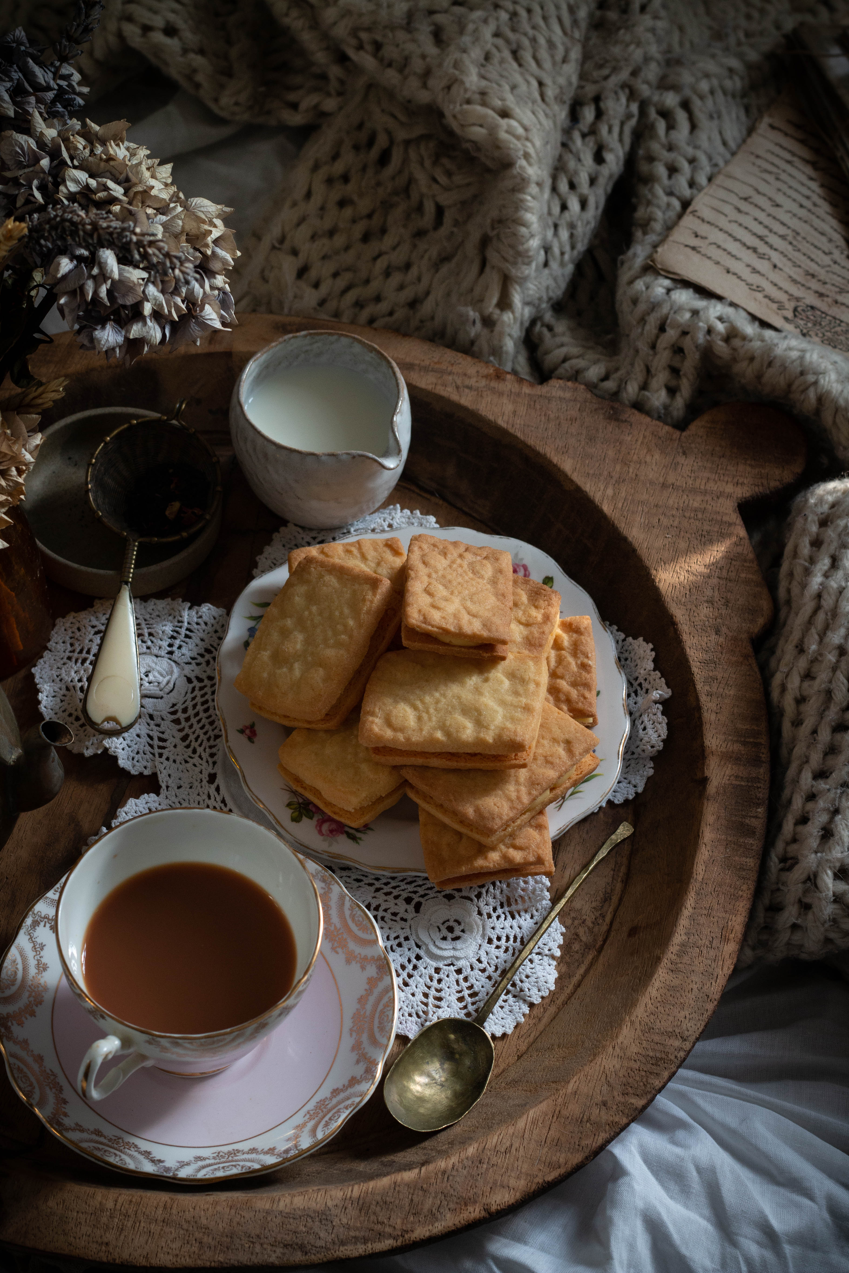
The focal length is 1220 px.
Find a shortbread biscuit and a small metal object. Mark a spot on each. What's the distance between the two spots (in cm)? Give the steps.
Shortbread biscuit: at (508, 787), depth ≈ 46.2 cm
Small metal object: at (124, 518), depth ≈ 53.4 cm
Gap across the image ≈ 19.6 cm
Depth gap = 53.4 − 46.2 = 7.2 cm
Total distance = √(gap across the image² + depth gap²) = √(19.6² + 7.2²) = 20.9 cm
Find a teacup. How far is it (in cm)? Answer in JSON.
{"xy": [158, 852], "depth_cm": 42.0}
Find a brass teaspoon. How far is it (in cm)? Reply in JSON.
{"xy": [462, 1044], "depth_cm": 45.1}
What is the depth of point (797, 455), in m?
0.580
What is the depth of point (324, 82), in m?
0.638
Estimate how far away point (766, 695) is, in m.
0.524
